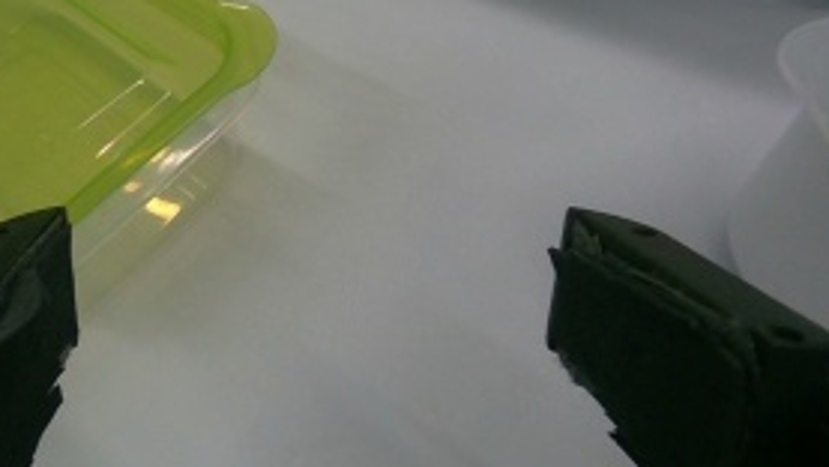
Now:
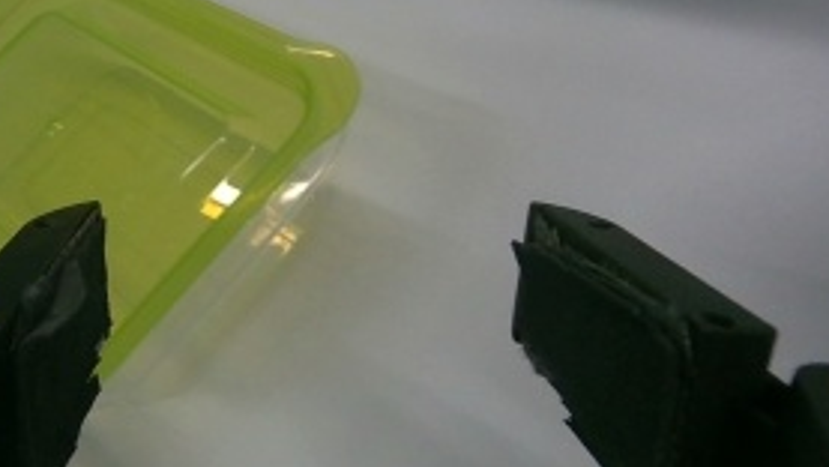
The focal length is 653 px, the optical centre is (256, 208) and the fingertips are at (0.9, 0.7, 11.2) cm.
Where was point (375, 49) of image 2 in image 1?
[288, 17]
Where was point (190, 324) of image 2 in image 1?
[88, 256]
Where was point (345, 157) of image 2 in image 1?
[252, 115]
